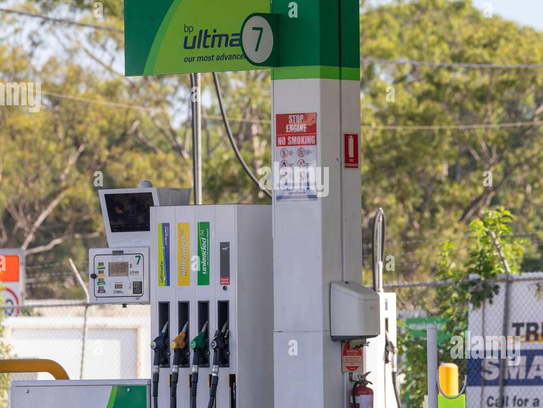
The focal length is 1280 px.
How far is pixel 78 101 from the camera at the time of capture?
1458 inches

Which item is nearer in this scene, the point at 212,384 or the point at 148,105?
the point at 212,384

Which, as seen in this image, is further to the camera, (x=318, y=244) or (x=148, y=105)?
(x=148, y=105)

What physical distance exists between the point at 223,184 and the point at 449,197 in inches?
242

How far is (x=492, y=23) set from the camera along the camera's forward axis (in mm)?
34112

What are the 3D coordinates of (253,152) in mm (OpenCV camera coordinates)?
(-453, -1336, 33082)

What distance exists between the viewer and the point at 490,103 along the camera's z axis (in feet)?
108

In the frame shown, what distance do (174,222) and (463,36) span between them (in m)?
26.0

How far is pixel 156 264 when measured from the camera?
7707 millimetres

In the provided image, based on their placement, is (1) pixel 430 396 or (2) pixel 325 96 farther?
(1) pixel 430 396

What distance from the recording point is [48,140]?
37.4 meters

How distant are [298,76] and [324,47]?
226mm

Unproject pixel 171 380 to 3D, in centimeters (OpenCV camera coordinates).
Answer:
(-58, 102, 742)

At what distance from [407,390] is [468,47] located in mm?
19232

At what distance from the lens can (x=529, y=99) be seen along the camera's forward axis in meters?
33.6

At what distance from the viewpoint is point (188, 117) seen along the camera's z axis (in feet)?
119

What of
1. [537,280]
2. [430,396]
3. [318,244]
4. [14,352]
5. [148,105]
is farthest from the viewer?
[148,105]

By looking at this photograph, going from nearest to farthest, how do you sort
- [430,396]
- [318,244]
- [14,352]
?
[318,244], [430,396], [14,352]

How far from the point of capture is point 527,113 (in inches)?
1350

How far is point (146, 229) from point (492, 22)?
27461 millimetres

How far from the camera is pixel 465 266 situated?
1467cm

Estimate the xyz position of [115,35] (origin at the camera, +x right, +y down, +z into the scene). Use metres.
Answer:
(-4.45, -4.81, 36.61)

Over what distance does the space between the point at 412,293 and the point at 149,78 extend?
13186 mm
